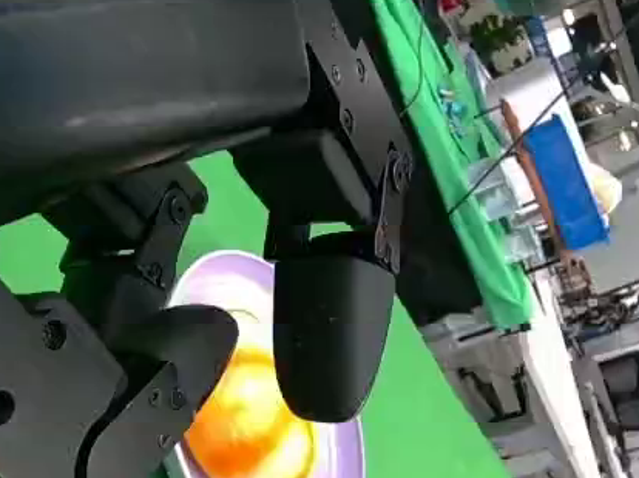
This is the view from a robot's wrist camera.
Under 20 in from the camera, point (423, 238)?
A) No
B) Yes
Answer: A
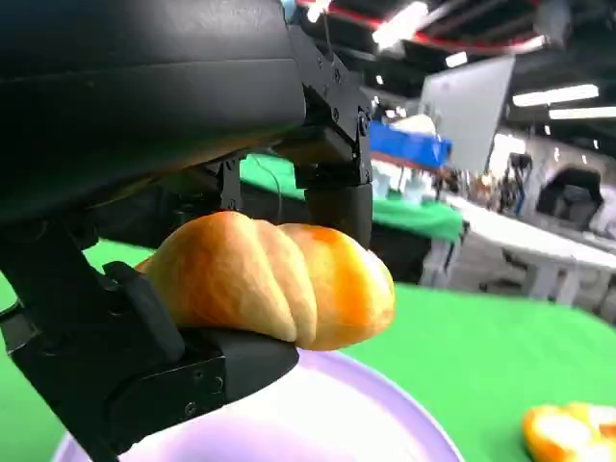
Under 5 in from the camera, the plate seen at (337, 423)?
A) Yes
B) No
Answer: B
